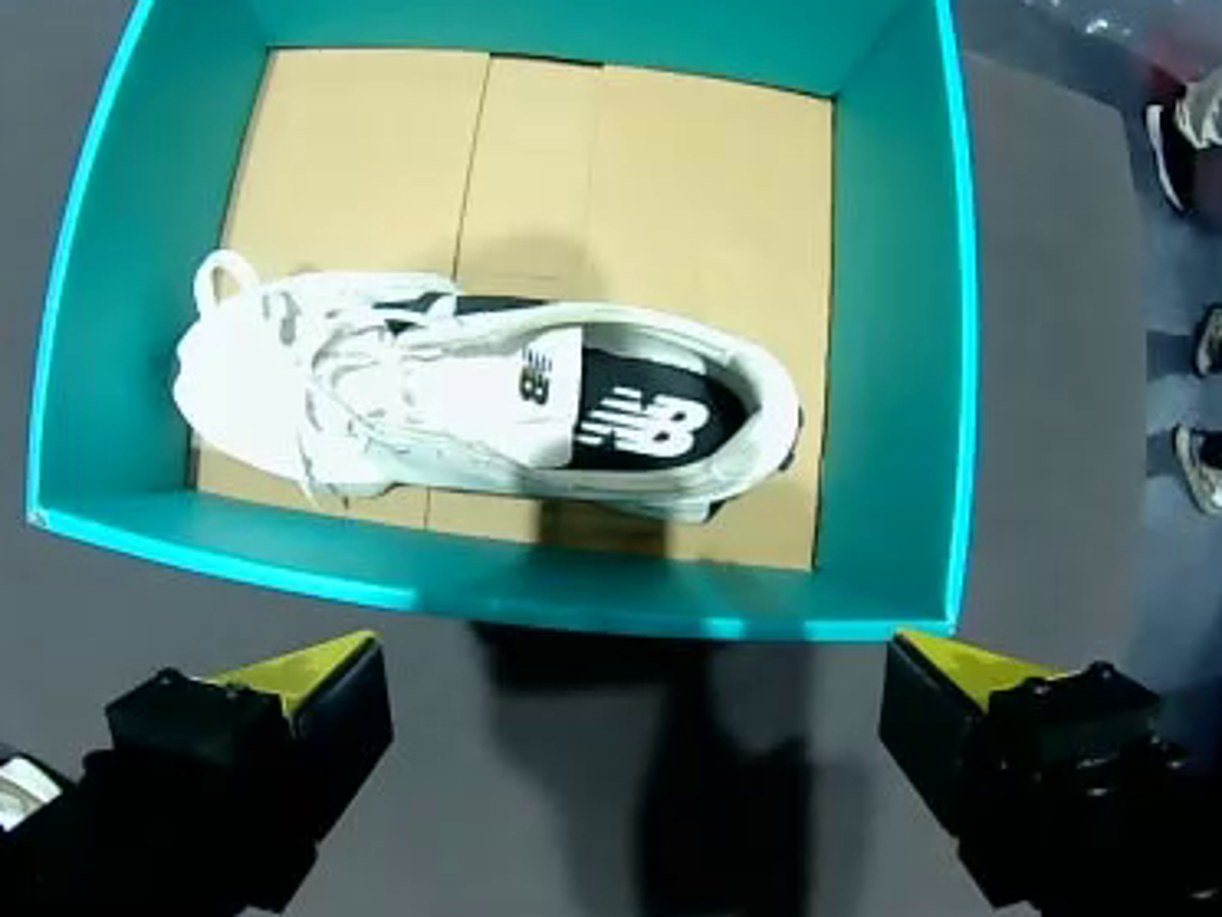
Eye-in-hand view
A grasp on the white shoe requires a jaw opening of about 2.9 in.
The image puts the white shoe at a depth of 10.2 in.
